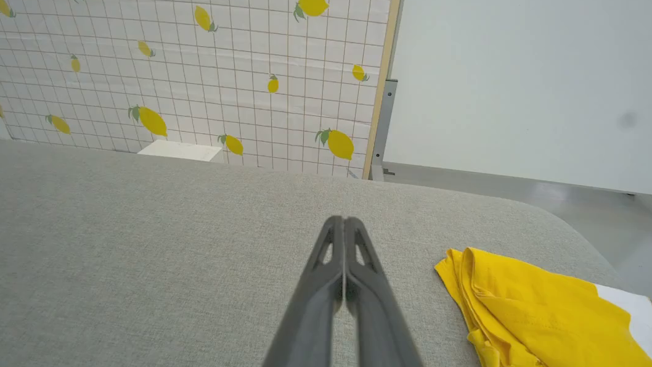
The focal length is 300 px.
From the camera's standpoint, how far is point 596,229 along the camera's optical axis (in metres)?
0.973

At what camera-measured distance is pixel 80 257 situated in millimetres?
266

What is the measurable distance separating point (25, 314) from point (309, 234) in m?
0.233

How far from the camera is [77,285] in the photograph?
24.2 cm

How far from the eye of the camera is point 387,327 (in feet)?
0.201

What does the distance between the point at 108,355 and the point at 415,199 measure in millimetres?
353

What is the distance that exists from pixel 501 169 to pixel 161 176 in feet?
3.501

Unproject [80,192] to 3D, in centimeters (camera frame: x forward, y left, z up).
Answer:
(35.2, 28.3, -1.0)

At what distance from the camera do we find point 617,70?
863 mm

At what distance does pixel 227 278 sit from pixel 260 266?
0.096 ft

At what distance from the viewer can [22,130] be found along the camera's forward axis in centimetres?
101.5

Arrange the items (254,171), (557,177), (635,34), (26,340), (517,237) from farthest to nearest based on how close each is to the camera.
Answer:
(557,177) > (635,34) > (254,171) > (517,237) > (26,340)

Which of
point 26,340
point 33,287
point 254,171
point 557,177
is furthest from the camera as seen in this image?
point 557,177

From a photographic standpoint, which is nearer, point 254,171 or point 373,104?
point 254,171

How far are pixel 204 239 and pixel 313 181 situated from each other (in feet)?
0.569

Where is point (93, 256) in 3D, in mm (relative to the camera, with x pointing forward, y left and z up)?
(268, 206, -65)

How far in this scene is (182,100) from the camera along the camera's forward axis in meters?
0.902

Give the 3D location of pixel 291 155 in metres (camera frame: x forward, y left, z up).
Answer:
(0.954, 0.106, 0.086)

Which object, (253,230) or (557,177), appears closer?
(253,230)

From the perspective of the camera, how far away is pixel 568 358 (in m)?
0.185

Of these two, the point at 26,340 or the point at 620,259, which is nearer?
the point at 26,340

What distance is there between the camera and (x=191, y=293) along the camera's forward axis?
0.802ft

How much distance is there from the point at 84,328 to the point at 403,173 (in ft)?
3.441
